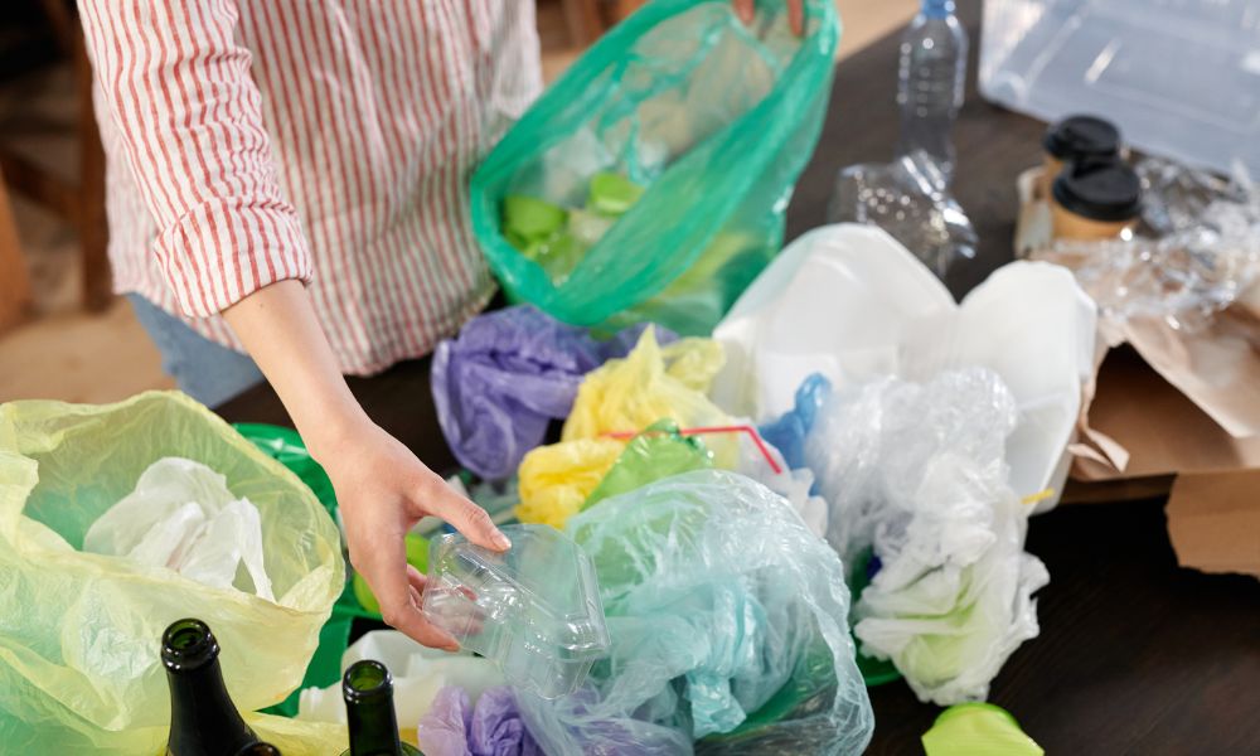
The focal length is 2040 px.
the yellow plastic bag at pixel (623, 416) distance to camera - 1.75 m.
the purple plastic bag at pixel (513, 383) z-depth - 1.83 m.
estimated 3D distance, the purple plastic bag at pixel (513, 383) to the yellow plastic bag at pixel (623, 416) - 0.13 m.
